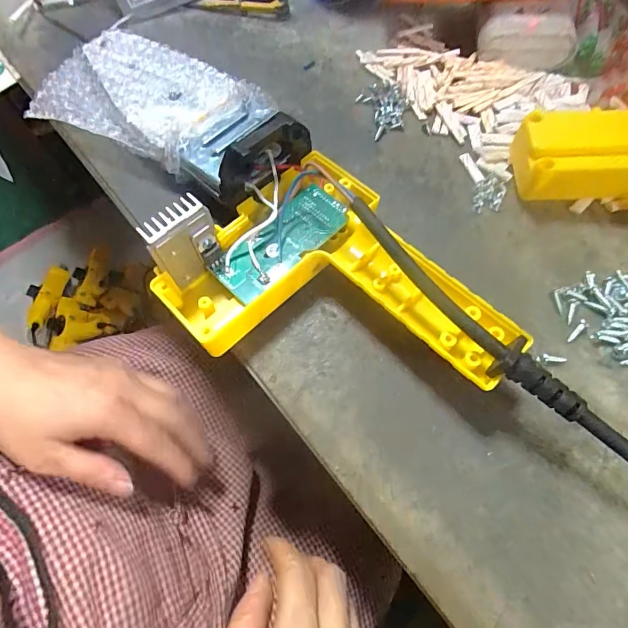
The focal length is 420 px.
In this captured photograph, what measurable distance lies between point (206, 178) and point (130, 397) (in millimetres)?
148

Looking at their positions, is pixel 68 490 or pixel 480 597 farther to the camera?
pixel 68 490

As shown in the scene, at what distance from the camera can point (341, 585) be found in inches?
9.21

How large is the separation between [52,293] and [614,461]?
108.3cm

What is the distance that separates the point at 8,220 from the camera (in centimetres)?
151.8

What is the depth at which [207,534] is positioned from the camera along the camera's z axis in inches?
12.08

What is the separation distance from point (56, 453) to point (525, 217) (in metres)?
0.31

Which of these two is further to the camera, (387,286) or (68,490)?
(68,490)

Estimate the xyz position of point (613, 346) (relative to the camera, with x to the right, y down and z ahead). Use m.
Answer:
(0.152, 0.017, 0.212)

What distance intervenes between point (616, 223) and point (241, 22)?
302mm

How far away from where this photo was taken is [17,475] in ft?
0.84

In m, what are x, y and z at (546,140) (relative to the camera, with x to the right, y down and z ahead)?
(0.130, -0.097, 0.234)

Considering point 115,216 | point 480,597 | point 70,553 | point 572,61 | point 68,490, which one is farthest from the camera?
point 115,216

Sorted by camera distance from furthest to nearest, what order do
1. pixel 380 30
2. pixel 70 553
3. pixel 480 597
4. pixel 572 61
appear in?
pixel 380 30
pixel 572 61
pixel 70 553
pixel 480 597

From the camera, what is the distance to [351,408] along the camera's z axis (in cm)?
20.0

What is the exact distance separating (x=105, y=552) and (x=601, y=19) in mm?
483

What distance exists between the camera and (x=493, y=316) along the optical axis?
0.19 metres

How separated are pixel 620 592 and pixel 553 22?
33.2 centimetres

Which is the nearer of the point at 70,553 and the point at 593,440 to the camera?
the point at 593,440

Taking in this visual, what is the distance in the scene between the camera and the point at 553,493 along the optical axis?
0.608 ft

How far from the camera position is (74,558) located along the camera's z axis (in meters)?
0.24

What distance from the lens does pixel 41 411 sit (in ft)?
0.78

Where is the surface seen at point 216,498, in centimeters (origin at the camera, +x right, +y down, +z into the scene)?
(-7.9, 15.0, 33.9)
